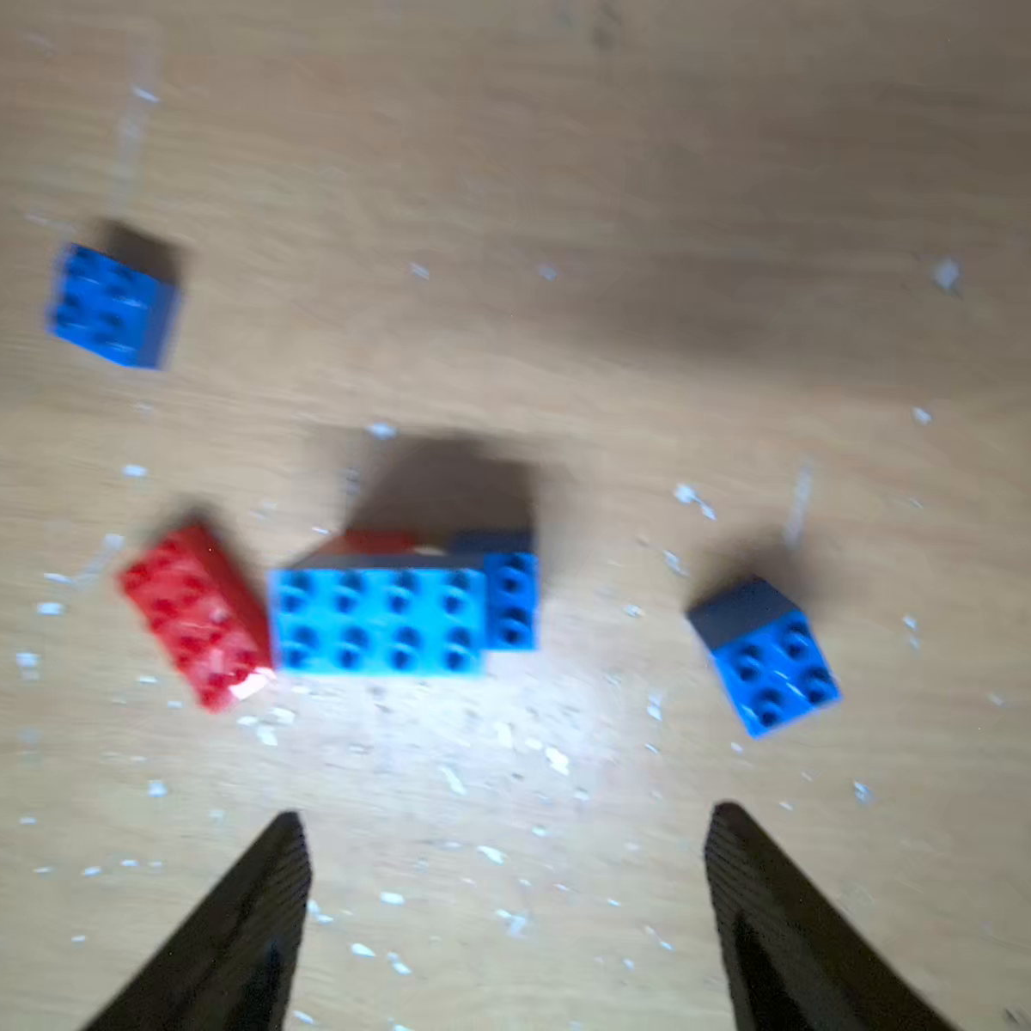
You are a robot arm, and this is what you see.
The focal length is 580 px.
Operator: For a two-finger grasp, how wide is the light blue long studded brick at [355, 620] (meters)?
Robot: 0.030m.
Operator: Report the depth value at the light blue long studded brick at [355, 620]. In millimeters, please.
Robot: 173mm.
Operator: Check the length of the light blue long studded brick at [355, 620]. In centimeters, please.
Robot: 6.5cm.
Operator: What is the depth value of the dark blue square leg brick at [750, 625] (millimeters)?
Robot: 192mm.
